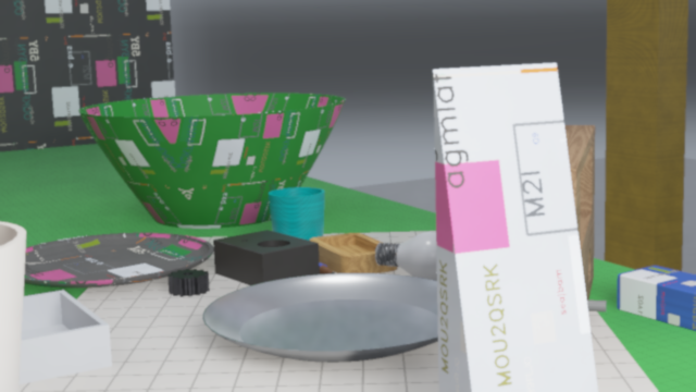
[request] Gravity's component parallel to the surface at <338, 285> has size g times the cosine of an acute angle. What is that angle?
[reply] 60 deg
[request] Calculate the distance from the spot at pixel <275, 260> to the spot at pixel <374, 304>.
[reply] 3.7 inches
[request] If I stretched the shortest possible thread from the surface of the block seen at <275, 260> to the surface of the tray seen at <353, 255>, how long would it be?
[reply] 0.6 inches
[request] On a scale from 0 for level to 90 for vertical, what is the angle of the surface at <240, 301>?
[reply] 32 deg
